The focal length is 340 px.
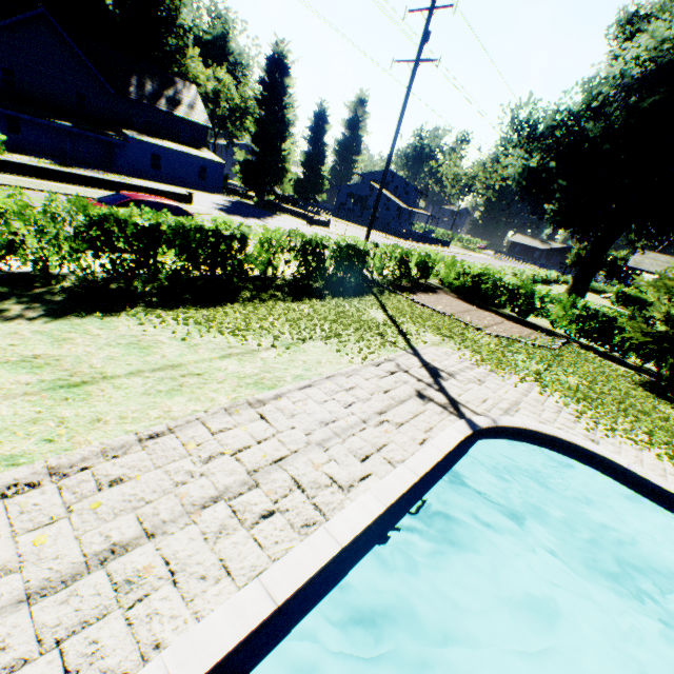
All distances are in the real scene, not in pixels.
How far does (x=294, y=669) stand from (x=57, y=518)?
12.1 feet

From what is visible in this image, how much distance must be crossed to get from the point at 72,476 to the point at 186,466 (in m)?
1.08

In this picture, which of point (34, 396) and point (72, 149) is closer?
point (34, 396)

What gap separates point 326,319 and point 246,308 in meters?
2.23

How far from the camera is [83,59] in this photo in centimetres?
3117

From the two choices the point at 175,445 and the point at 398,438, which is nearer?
the point at 175,445

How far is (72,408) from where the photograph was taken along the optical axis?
169 inches

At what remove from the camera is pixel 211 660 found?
2.41 meters

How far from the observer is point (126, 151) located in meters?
32.5

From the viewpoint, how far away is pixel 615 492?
21.6 ft

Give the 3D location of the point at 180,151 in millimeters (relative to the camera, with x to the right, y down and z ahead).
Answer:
(-16474, -19580, 35500)

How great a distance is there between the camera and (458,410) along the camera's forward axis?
6.80 meters

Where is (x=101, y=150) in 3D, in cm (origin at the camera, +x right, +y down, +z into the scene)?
(-2434, -1933, 3484)

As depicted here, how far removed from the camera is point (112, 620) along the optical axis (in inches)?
98.7

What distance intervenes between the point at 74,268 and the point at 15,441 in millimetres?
5722

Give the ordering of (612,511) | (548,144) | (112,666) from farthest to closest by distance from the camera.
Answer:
1. (548,144)
2. (612,511)
3. (112,666)

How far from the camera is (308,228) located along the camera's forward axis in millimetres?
30469

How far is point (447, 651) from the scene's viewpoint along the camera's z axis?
5516 millimetres

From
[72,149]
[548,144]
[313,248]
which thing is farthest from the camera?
[72,149]

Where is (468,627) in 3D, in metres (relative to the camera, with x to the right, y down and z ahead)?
(2.31, 5.11, 5.93)

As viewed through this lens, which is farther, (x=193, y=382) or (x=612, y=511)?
(x=612, y=511)

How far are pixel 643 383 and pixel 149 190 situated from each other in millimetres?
27464

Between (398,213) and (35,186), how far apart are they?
50.6 metres
